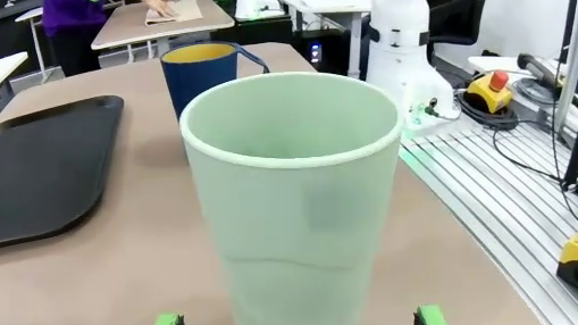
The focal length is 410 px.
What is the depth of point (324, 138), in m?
0.20
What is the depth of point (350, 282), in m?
0.17
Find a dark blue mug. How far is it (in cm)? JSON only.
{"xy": [198, 67], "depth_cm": 35.8}
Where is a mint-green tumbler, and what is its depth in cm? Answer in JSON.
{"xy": [303, 222], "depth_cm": 13.9}
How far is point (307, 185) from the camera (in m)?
0.13
